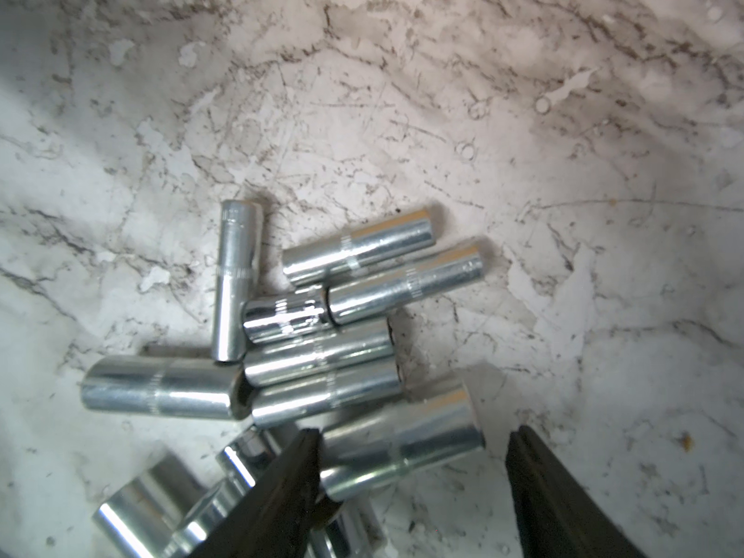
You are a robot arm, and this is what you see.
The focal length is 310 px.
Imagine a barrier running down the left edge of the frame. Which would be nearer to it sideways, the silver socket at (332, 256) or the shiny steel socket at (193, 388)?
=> The shiny steel socket
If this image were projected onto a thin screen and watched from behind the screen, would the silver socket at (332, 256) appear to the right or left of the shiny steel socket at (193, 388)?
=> Left
